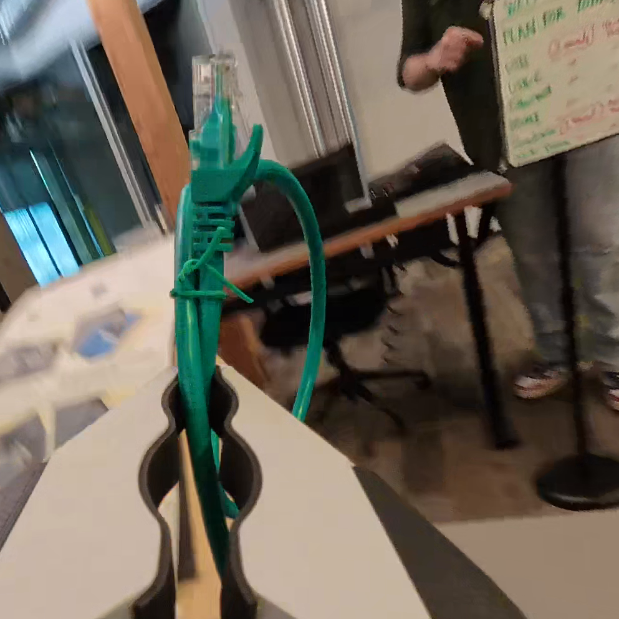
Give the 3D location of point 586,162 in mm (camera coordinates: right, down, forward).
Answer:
(734, -368, 1754)

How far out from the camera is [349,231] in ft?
5.452

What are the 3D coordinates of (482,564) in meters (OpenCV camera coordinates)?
(0.175, 0.269, 0.528)

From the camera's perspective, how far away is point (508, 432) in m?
1.930

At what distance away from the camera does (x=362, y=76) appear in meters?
4.297

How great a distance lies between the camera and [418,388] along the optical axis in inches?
96.85

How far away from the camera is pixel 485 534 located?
569 millimetres

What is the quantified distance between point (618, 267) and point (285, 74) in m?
3.097

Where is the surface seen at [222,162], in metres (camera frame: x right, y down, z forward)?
(-0.021, -0.031, 0.121)

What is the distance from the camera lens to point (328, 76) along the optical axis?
420.0 centimetres

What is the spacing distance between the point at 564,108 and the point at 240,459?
1.363 metres

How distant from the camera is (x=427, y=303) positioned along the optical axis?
3.573 m

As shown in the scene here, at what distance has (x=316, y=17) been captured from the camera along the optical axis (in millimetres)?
4055

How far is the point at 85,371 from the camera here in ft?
1.540
